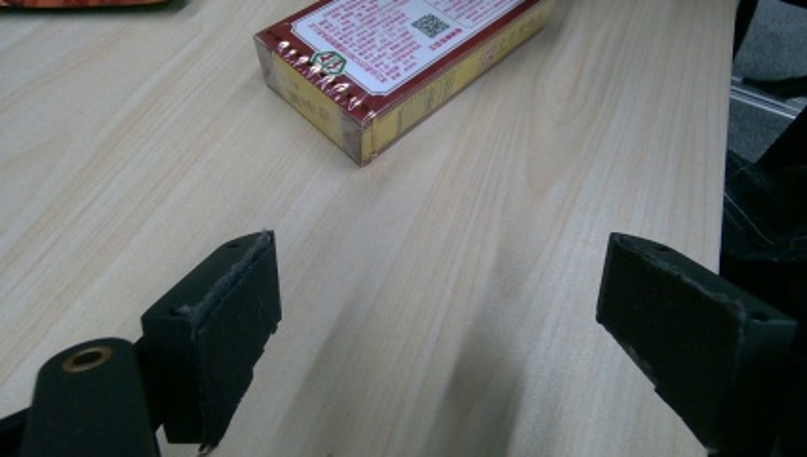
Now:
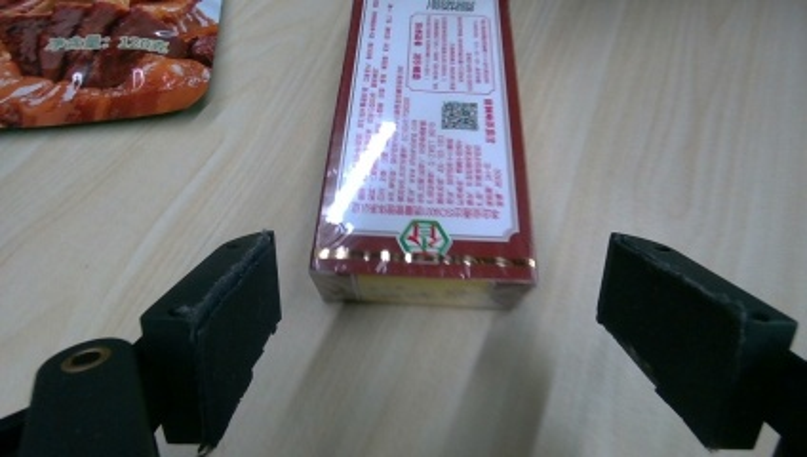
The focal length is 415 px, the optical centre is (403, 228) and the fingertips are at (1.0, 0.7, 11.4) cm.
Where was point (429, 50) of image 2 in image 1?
out of view
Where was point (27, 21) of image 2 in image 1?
out of view
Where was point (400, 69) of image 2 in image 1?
out of view
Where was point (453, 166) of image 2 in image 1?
[391, 44]
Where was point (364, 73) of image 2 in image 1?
out of view
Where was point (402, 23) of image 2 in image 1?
out of view
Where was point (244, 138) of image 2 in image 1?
[219, 29]
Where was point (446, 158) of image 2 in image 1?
[392, 38]
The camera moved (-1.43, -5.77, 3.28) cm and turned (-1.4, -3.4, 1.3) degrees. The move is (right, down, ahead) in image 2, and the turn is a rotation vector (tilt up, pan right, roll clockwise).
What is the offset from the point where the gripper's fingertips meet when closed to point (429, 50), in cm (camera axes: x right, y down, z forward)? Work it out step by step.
In image 1: out of view, so can't triangulate
Depth by eye ≈ 14.0 cm
Right of the camera = (x - centre x) * depth / focal length = (429 - 403) * 14.0 / 415 = 0.9 cm
Down from the camera = (y - centre y) * depth / focal length = (50 - 228) * 14.0 / 415 = -6.0 cm
From the fingertips = (right, down, depth) - fingertips = (0.9, -6.0, 14.0) - (1.0, 0.7, 11.4) = (-0.1, -6.7, 2.6) cm
Is that point where the fingertips would close? no
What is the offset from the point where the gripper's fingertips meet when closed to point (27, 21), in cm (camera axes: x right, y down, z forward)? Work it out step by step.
In image 1: out of view, so can't triangulate
Depth by eye ≈ 16.4 cm
Right of the camera = (x - centre x) * depth / focal length = (27 - 403) * 16.4 / 415 = -14.9 cm
Down from the camera = (y - centre y) * depth / focal length = (21 - 228) * 16.4 / 415 = -8.2 cm
From the fingertips = (right, down, depth) - fingertips = (-14.9, -8.2, 16.4) - (1.0, 0.7, 11.4) = (-15.9, -8.9, 5.0) cm
Is that point where the fingertips would close? no
